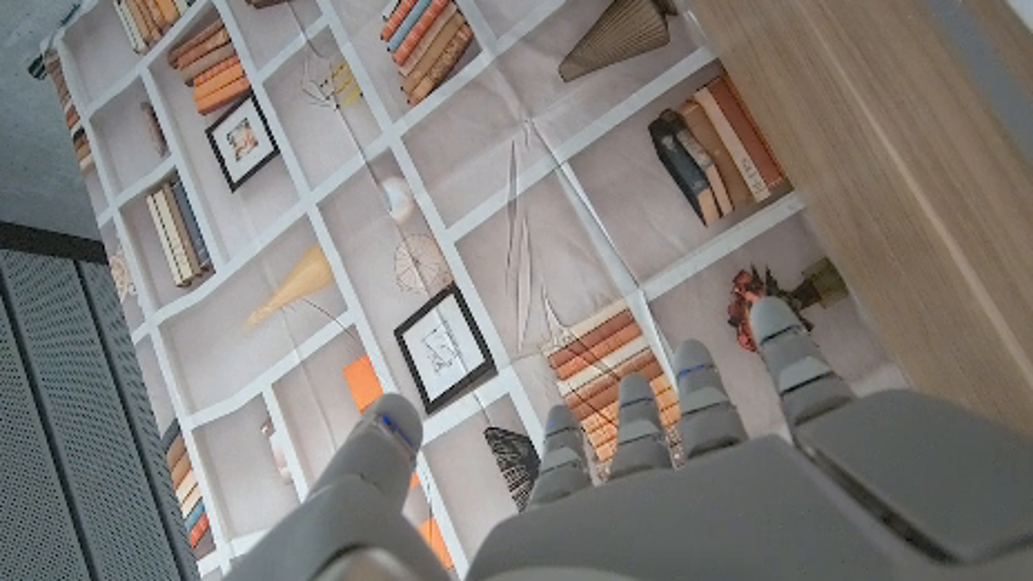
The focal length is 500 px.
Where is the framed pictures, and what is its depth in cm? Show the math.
Position in the image: (446, 350)
Opposite edges: (422, 308), (464, 392)
Span in the image = √((464 − 422)² + (392 − 308)²) = 94 px
Physical span ≈ 10.4 cm
Distance = focal length × physical span / span in the image = 500 × 10.4 / 94 = 55.3 cm
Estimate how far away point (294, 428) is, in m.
0.62
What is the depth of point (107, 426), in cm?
131.2
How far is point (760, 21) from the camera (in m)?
0.41
